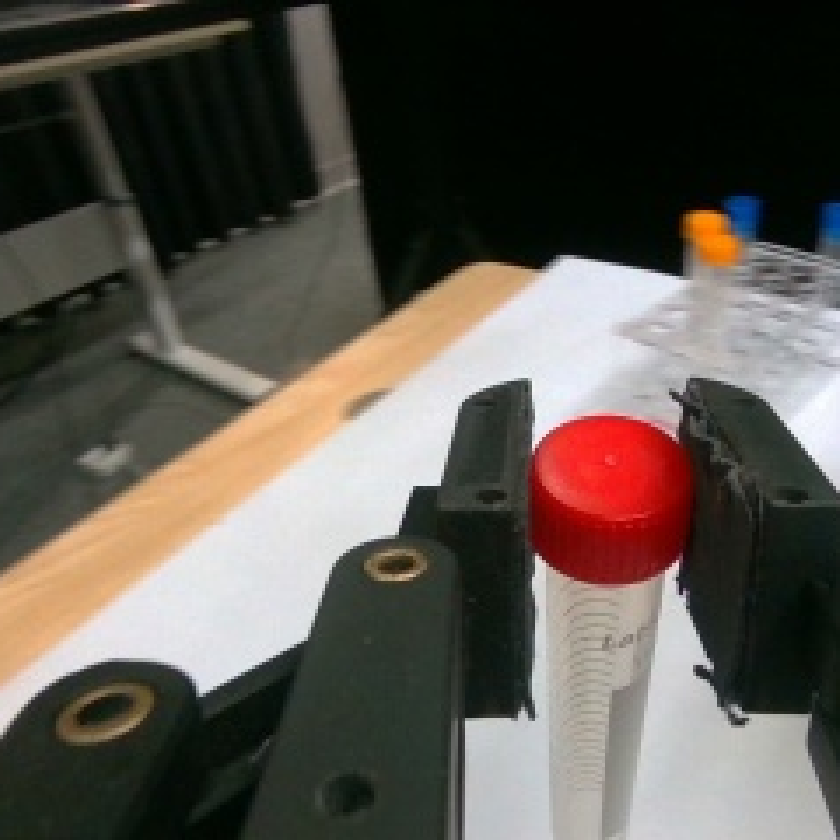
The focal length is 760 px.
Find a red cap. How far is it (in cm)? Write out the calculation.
Pixel: (610, 467)
Opposite edges: (612, 418), (612, 582)
Size in the image = 582 - 418 = 164 px
Actual size ≈ 2.1 cm
Depth = focal length × actual size / size in the image = 760 × 2.1 / 164 = 9.7 cm
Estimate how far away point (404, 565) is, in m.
0.069
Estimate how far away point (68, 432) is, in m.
1.613
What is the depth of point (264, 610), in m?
0.368
